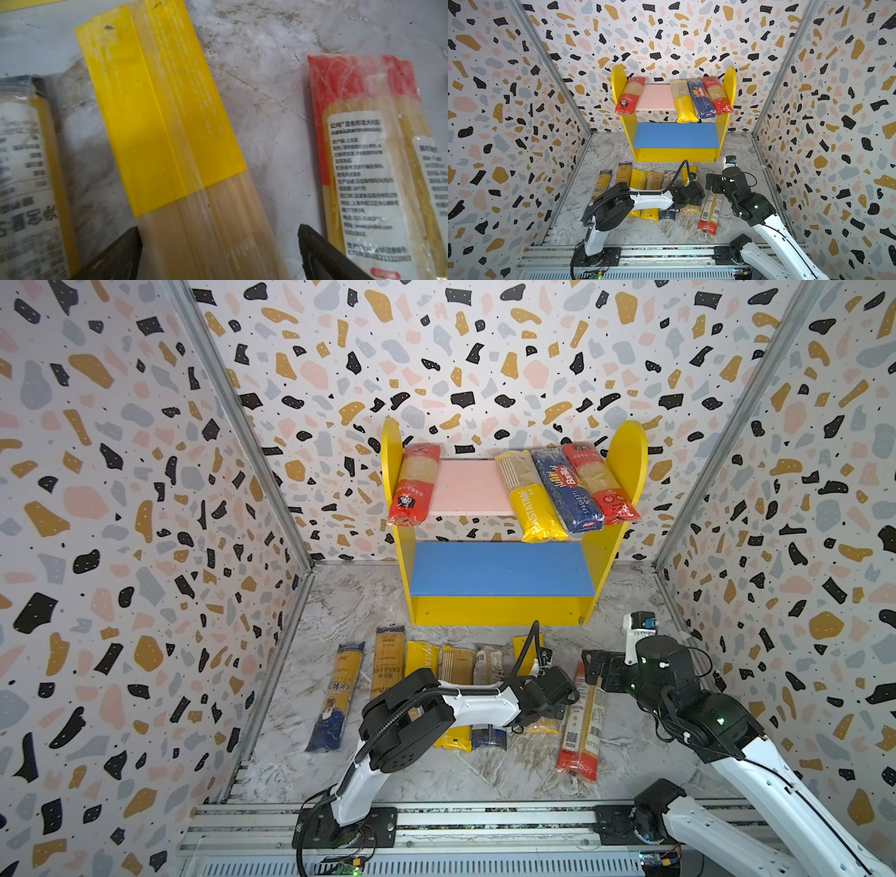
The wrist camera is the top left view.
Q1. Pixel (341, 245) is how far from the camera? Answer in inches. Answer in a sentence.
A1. Pixel (341, 245) has a depth from the camera of 4.1 inches.

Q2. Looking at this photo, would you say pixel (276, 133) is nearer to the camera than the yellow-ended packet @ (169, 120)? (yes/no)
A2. no

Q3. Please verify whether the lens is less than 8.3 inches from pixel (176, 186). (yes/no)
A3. yes

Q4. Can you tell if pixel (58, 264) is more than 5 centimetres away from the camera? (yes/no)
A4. yes

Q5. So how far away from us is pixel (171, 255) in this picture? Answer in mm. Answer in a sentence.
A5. Pixel (171, 255) sits 86 millimetres from the camera.

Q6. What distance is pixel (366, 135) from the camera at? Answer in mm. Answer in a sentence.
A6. The distance from the camera to pixel (366, 135) is 108 millimetres.

